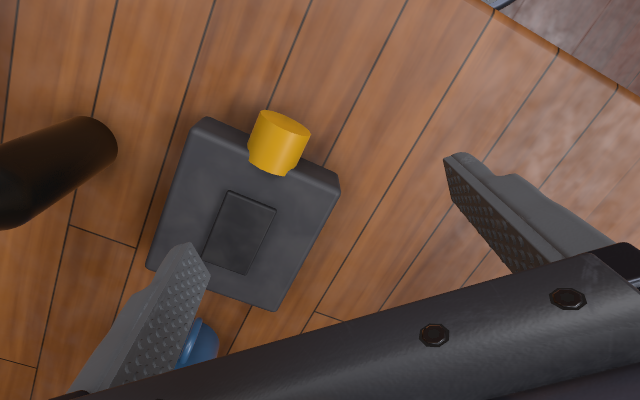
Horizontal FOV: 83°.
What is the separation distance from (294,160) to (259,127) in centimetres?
5.1

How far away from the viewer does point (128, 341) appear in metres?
0.108

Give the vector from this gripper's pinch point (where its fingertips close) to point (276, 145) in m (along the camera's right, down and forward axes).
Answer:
(-0.045, -0.065, 0.221)

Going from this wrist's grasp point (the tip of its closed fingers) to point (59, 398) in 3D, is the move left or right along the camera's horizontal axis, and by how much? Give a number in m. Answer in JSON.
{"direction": "left", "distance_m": 0.064}

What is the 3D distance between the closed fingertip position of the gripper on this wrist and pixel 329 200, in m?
0.260

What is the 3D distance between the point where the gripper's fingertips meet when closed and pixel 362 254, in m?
0.369

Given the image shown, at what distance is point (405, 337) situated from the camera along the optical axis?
0.059 m

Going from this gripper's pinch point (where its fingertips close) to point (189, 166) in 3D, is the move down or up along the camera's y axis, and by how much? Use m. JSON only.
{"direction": "up", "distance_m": 0.045}

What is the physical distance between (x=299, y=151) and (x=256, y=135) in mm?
48

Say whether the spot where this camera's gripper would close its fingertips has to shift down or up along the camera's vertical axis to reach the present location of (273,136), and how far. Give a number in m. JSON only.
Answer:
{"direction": "up", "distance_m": 0.074}

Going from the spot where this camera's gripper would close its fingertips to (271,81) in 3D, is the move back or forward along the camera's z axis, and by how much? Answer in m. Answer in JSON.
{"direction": "forward", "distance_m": 0.255}

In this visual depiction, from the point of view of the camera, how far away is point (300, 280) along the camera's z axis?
53.0 centimetres

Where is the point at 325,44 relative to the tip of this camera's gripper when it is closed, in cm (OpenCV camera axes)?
(0.6, -17.8, 24.0)

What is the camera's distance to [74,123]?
39.1cm

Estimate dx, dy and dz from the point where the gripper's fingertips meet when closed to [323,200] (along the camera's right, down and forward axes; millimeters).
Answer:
(4, -8, 259)

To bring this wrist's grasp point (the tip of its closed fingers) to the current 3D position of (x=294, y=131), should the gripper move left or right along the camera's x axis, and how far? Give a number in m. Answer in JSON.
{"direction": "left", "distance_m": 0.026}

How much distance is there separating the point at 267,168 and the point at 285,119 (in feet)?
0.205

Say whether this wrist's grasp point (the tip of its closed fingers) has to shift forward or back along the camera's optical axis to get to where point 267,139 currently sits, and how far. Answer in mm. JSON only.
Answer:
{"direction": "forward", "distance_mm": 220}

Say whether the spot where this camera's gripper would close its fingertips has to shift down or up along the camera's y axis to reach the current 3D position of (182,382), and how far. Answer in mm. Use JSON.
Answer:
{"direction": "down", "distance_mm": 25}

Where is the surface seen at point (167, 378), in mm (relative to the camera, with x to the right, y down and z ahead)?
(-29, 34, 70)
